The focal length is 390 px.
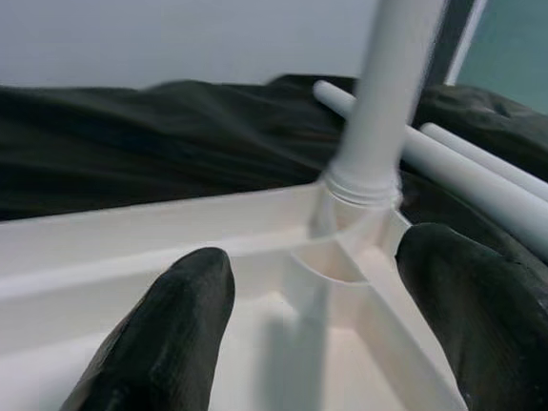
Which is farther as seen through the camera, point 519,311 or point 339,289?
point 339,289

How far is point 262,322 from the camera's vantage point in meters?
0.187

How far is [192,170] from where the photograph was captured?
0.295 m

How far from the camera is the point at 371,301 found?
0.638 ft

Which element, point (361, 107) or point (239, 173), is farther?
point (239, 173)

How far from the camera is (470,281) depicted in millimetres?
72

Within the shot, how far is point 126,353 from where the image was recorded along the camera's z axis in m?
0.061

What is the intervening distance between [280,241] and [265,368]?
77 millimetres

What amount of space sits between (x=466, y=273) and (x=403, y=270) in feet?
0.084

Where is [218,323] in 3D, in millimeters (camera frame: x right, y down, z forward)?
(-12, 27, 87)

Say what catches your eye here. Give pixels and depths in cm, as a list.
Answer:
- fitted leg (364, 177): 20.6 cm

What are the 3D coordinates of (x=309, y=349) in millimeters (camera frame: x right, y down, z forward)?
(16, 66, 177)

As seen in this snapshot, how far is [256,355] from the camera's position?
173 mm

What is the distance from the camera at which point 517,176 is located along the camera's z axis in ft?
0.991

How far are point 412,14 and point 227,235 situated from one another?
142 millimetres

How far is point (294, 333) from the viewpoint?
18.3cm

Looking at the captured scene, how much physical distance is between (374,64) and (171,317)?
15.5 centimetres

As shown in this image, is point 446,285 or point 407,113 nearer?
point 446,285
